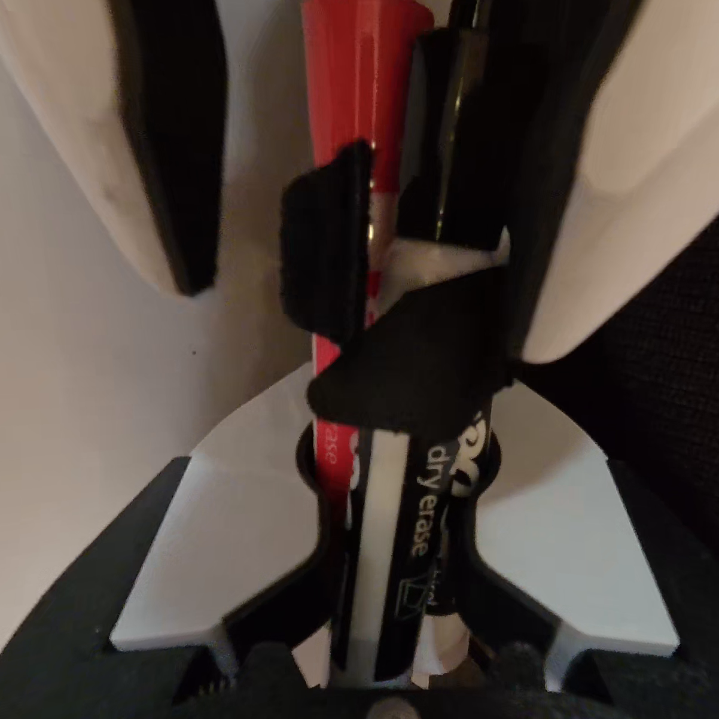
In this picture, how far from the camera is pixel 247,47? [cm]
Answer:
The range from the camera to pixel 247,47 is 13.7 cm.
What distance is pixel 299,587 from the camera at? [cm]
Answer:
Measured from the camera, pixel 299,587 is 6.8 cm away.
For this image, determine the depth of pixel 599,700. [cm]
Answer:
The camera sees pixel 599,700 at a depth of 5.2 cm.
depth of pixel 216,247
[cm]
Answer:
In this image, the depth of pixel 216,247 is roughly 5.8 cm.
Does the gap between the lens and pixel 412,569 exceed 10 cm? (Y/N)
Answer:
N
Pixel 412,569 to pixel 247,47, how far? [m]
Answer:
In the real scene, pixel 412,569 and pixel 247,47 are separated by 0.135 m, point to point.
